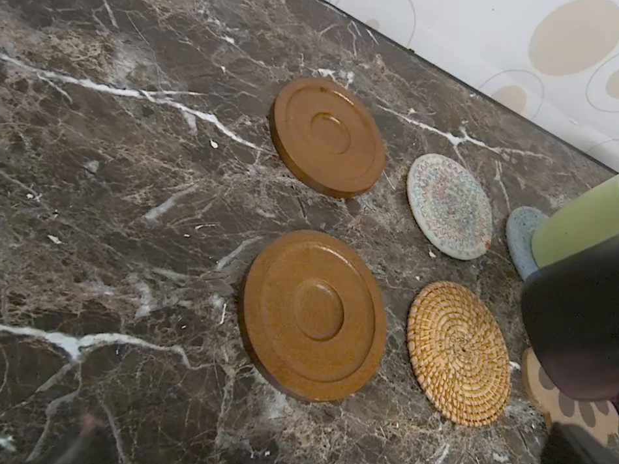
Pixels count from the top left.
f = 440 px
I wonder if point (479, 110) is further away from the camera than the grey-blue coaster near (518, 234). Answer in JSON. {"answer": true}
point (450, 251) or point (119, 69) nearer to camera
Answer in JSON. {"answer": "point (119, 69)"}
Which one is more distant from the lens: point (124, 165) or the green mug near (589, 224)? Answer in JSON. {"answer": "green mug near (589, 224)"}
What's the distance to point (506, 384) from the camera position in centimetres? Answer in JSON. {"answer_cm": 36.5}
